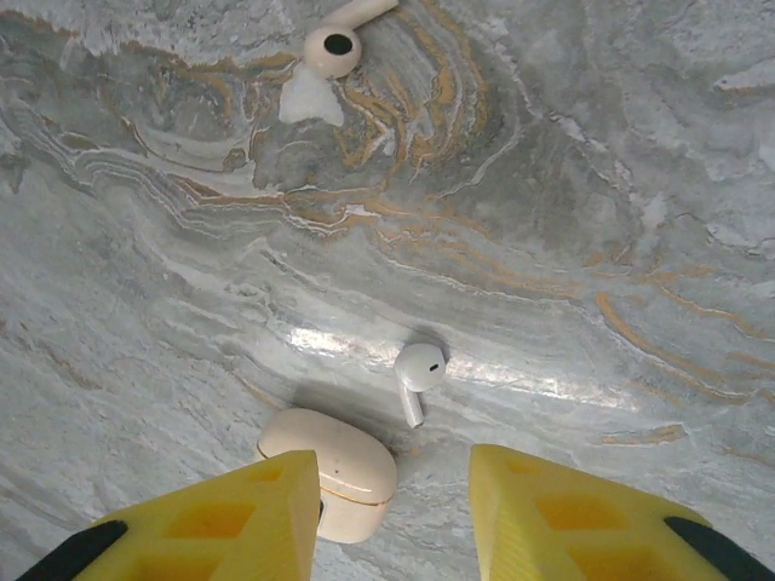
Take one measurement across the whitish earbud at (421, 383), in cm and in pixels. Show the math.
True size ≈ 1.5 cm
Edge pixels: (399, 388), (442, 380)
Size in pixels = √((442 − 399)² + (388 − 380)²) = 44 px
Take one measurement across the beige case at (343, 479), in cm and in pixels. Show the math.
True size ≈ 5.2 cm
Edge pixels: (288, 409), (378, 525)
Size in pixels = √((378 − 288)² + (525 − 409)²) = 147 px
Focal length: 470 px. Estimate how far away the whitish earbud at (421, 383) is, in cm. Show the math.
Depth = focal length × true size ÷ size in pixels = 470 × 1.5 ÷ 44 = 16.0 cm
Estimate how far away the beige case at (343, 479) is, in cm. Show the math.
Depth = focal length × true size ÷ size in pixels = 470 × 5.2 ÷ 147 = 16.6 cm
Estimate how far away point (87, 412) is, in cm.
22.0
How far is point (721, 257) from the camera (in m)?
0.127
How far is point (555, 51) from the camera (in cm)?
12.2
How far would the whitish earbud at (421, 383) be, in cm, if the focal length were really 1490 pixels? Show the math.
Depth = focal length × true size ÷ size in pixels = 1490 × 1.5 ÷ 44 = 50.8 cm
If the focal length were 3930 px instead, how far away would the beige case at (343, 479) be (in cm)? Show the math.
Depth = focal length × true size ÷ size in pixels = 3930 × 5.2 ÷ 147 = 139.0 cm
